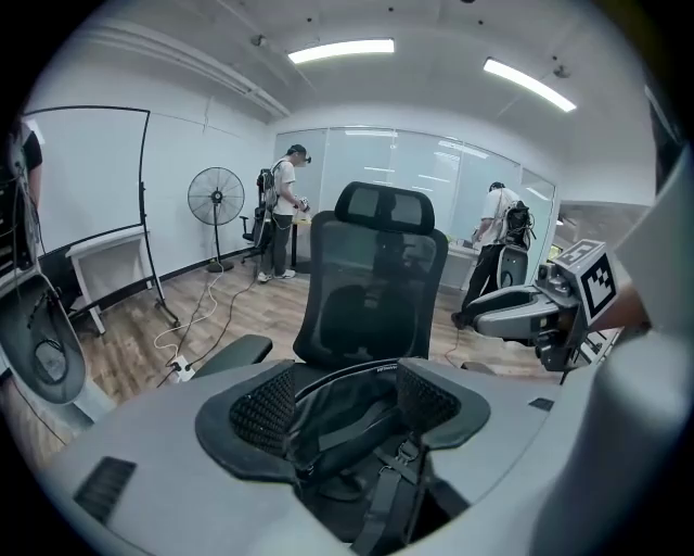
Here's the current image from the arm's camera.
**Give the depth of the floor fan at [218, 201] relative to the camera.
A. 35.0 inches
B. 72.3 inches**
B

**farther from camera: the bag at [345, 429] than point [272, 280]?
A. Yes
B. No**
B

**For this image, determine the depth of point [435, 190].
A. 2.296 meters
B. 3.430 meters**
A

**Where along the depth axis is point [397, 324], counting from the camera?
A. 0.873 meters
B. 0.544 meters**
B

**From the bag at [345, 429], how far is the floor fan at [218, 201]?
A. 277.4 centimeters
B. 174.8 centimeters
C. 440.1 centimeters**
A

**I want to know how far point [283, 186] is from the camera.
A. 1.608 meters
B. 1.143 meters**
A

